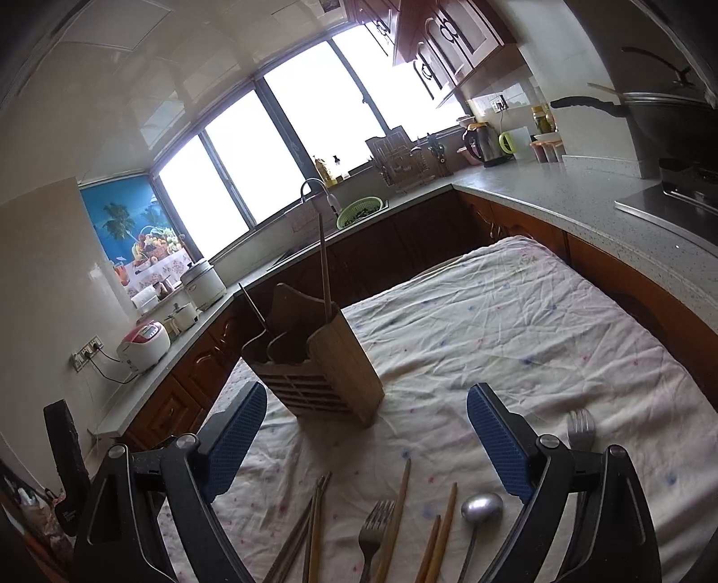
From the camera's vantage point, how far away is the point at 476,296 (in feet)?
1.440

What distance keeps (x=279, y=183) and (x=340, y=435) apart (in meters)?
2.145

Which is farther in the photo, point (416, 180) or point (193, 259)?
point (193, 259)

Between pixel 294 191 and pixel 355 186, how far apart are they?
566 millimetres

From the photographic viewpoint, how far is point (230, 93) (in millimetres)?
1573

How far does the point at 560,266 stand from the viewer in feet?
1.235

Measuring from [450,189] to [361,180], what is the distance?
0.741 meters

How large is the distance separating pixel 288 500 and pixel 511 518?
245 millimetres

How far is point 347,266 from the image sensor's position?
58.49 inches

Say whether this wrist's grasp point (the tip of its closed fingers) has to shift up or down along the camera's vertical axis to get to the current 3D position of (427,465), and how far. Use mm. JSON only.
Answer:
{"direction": "down", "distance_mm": 119}

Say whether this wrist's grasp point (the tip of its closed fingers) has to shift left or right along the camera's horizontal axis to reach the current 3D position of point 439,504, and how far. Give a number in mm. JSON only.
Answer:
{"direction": "right", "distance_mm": 65}

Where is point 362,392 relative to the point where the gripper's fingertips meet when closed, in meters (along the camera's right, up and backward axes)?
(-0.004, -0.065, -0.193)

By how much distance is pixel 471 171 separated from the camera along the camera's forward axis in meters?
1.315

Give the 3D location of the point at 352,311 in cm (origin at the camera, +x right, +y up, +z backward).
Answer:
(-2.6, -0.7, -61.5)

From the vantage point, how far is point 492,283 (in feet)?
1.454

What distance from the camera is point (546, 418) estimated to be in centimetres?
20.7

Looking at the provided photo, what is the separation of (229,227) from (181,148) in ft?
3.128

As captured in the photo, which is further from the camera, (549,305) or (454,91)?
(454,91)

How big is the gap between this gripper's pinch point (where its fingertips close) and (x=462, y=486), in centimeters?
16.6

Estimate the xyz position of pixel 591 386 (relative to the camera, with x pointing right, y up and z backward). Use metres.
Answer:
(0.225, -0.078, -0.197)

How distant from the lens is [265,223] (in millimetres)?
2130

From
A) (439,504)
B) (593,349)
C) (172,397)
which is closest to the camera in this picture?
(439,504)

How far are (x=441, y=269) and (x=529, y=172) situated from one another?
0.626 metres

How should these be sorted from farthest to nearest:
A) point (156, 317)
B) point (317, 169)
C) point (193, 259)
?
point (193, 259) > point (317, 169) > point (156, 317)

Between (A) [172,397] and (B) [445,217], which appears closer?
(A) [172,397]

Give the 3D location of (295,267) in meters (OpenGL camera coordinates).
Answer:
(-0.384, 0.224, -1.505)

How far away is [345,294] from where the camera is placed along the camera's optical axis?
1573 mm
